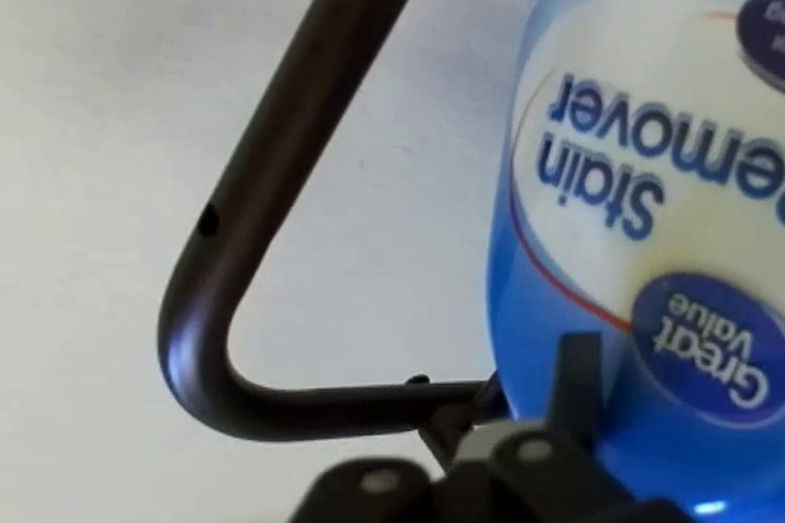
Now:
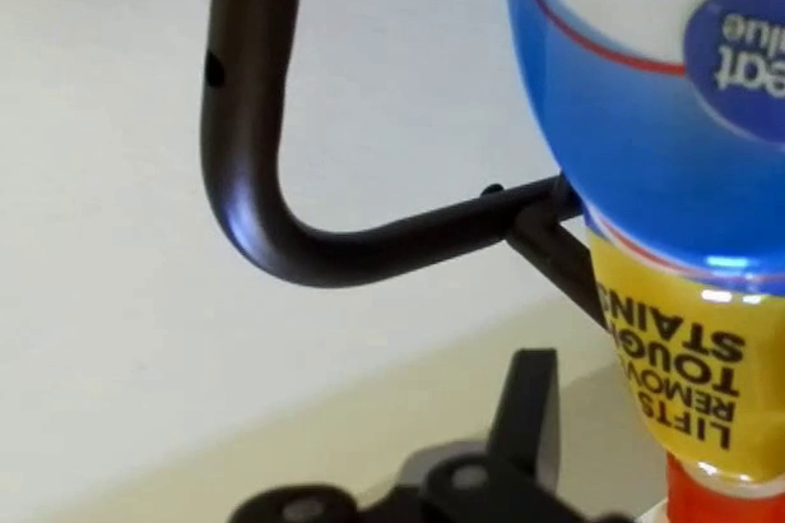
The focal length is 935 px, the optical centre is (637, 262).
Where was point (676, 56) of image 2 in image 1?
[625, 313]
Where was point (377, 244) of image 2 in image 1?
[294, 405]
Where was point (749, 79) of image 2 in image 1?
[682, 350]
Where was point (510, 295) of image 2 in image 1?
hidden
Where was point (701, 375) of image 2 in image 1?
out of view
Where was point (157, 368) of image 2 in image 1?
[6, 469]
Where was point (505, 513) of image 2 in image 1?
on the gripper
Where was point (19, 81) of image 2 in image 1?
out of view
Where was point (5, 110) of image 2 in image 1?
out of view
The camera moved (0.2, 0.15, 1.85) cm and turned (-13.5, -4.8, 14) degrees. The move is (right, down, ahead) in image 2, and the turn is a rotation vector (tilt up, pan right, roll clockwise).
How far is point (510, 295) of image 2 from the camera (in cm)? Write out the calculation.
In image 1: hidden, so can't triangulate
Depth ≈ 100.1 cm
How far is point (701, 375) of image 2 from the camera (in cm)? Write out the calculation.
In image 1: out of view, so can't triangulate
Depth ≈ 18.0 cm
